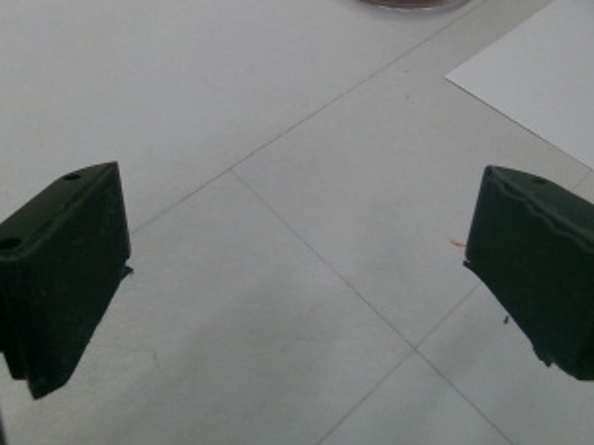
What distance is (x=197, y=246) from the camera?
0.147 m

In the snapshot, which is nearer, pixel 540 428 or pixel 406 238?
pixel 540 428

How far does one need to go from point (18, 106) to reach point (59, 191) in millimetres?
137

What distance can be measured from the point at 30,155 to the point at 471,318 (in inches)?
6.95

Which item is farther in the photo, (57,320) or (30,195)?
(30,195)

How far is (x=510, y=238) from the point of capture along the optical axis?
3.40 inches

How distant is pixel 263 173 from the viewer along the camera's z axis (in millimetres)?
164

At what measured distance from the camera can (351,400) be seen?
0.121 meters

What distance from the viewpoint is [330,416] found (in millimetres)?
119

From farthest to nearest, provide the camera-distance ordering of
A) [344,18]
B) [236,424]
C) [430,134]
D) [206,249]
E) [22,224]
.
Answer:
[344,18] → [430,134] → [206,249] → [236,424] → [22,224]

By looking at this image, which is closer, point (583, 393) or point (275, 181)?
point (583, 393)

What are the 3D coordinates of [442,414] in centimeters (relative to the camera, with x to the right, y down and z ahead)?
(4.0, 5.3, 12.0)

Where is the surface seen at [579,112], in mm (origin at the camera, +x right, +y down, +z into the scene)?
(116, -45, 182)

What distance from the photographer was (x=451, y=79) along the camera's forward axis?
0.635ft

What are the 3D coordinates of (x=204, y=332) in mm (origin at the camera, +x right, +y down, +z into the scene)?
(-29, 34, 130)

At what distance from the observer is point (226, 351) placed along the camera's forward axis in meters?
0.127

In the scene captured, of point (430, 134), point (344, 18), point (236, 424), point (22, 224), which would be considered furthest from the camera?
point (344, 18)

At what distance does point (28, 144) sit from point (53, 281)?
0.132m

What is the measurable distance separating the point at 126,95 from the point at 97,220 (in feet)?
0.407

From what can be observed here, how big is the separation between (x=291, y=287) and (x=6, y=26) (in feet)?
0.694

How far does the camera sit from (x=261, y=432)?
0.380 feet

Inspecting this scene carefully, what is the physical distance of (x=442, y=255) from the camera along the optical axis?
0.147 m
